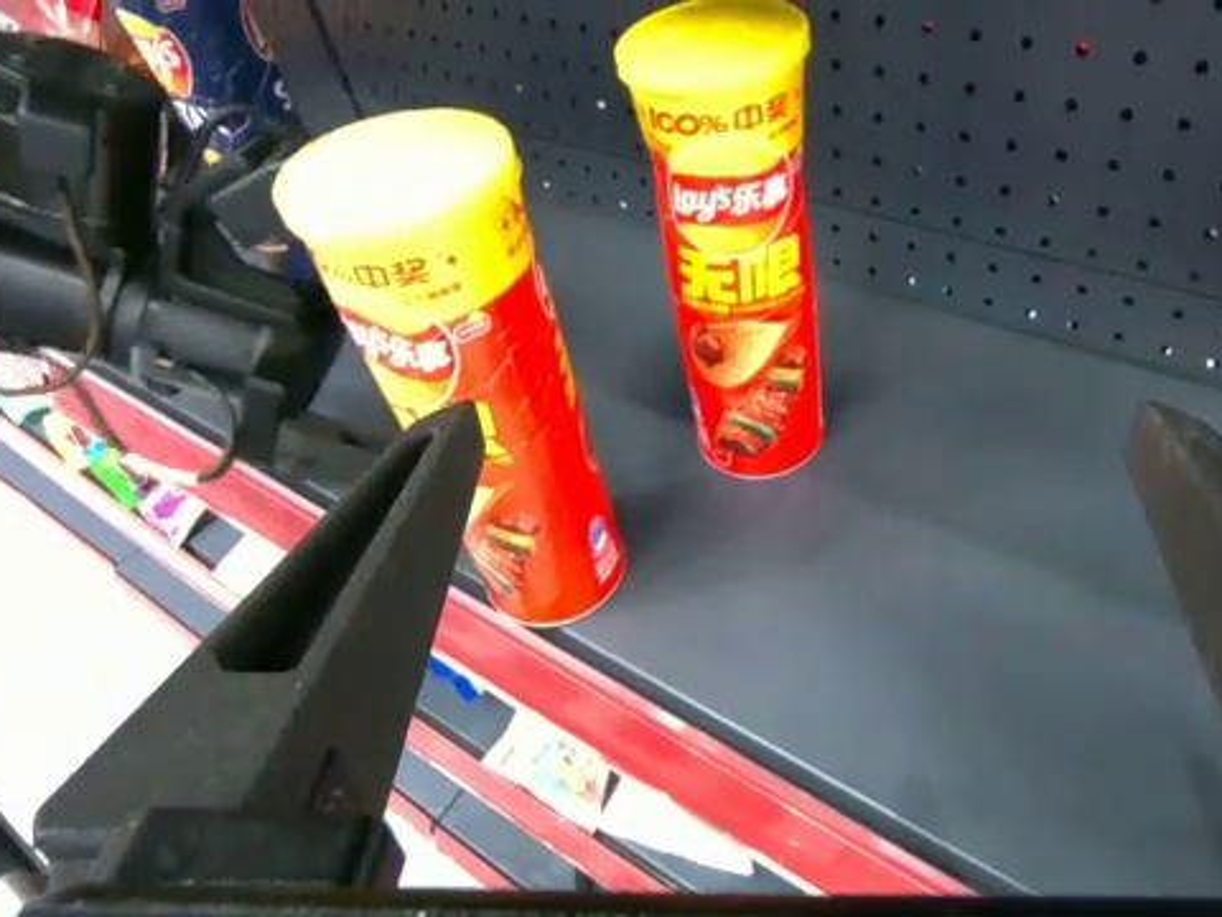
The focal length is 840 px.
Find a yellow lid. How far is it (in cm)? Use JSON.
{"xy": [400, 166], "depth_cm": 22.7}
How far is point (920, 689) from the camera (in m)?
0.332
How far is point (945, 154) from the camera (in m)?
0.437
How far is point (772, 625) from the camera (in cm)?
36.0
